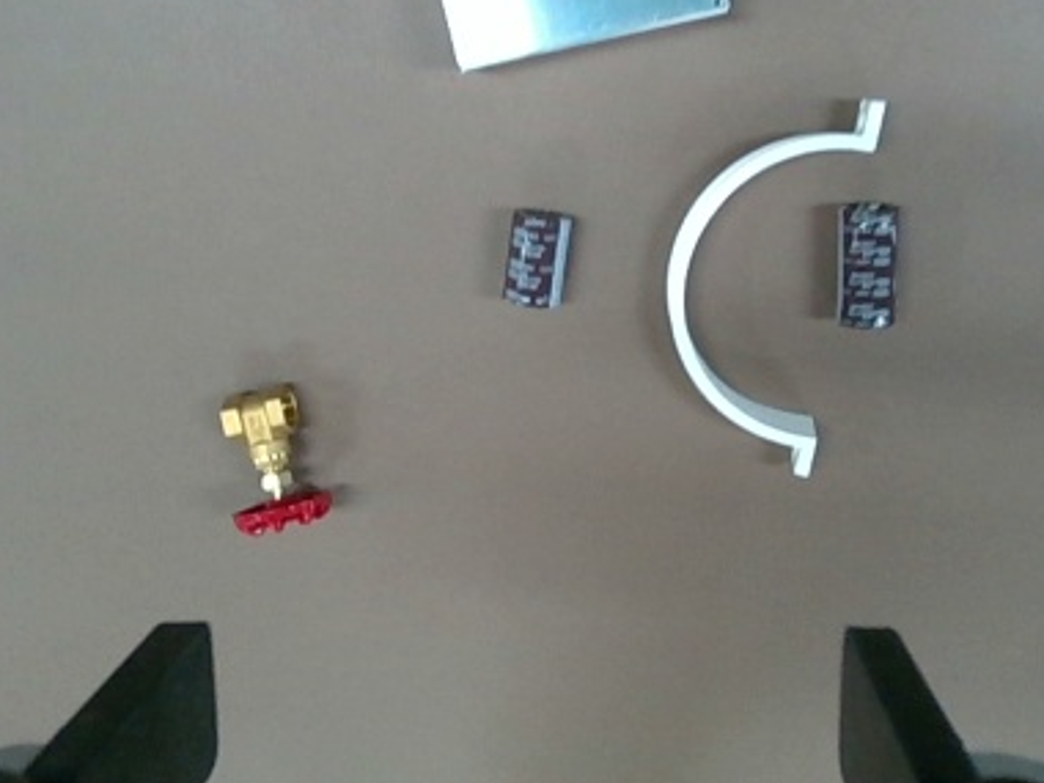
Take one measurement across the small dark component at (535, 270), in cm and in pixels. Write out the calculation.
Actual span: about 4.9 cm
Edges: (530, 307), (544, 212)
Span in pixels = sqrt((544 - 530)^2 + (307 - 212)^2) = 96 px
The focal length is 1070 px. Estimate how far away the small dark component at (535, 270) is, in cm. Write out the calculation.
Depth = focal length * actual span / span in pixels = 1070 * 4.9 / 96 = 54.6 cm
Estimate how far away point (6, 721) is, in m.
0.63
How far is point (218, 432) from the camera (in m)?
0.59
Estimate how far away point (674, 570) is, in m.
0.61
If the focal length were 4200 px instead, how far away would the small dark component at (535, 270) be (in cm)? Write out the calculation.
Depth = focal length * actual span / span in pixels = 4200 * 4.9 / 96 = 214.4 cm
